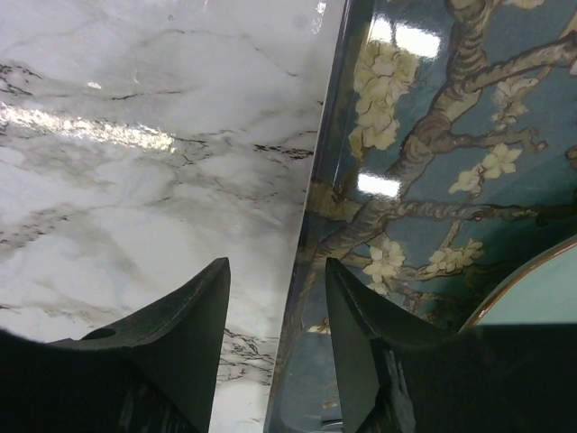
**Question:** What distance is the point at x=484, y=96 from the camera at, in inches? A rough figure will do. Number only.
**Answer:** 5

**Question:** The point at x=334, y=65 is less than 2 in from camera, true?
**Answer:** no

**Question:** Depth reading at the point at x=129, y=175, in inches? A rough figure will do. Number only.
**Answer:** 6

**Question:** i need the depth for the point at x=249, y=353
Measure in inches. A rough figure will do. Number only.
**Answer:** 9

**Question:** Tell me if the point at x=350, y=265 is beyond 5 in from the camera.
**Answer:** yes

**Question:** If I'm looking through this camera, how far away is the point at x=267, y=181, in inches? A rough figure will do. Number only.
**Answer:** 6

**Question:** Between the point at x=334, y=65 and the point at x=249, y=353, what's the distance, in inches? A rough figure will do. Number only.
**Answer:** 7

**Question:** Tell me how far it is between the point at x=350, y=265 and the point at x=267, y=181. Measure in inches. A rough figure will do. Number only.
**Answer:** 2

